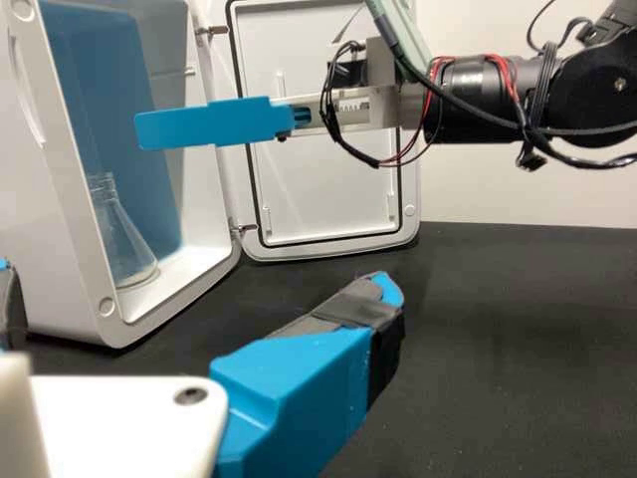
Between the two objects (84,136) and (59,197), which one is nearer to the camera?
(59,197)

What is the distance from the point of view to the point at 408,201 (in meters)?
0.647

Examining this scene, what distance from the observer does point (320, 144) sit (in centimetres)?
61.4

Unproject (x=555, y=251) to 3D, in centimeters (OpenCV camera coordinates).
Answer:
(32.4, 1.5, 60.9)

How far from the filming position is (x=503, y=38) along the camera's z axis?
0.649 m

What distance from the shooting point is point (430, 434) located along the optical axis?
12.68 inches

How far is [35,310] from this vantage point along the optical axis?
458 mm

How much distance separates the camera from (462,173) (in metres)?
0.728

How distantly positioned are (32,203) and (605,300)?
571 millimetres

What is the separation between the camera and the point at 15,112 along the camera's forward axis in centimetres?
37.1

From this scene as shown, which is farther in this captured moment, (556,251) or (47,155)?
(556,251)

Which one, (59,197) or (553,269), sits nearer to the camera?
(59,197)

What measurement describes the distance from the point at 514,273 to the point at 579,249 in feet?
0.409

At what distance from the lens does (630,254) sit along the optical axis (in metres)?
0.578

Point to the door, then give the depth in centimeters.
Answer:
[318, 199], 63.9 centimeters

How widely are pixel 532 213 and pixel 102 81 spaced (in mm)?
652

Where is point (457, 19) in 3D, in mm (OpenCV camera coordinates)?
(206, -323, 658)

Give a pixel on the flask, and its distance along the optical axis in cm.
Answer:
(120, 244), 56.6 cm

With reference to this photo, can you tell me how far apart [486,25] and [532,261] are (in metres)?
0.346
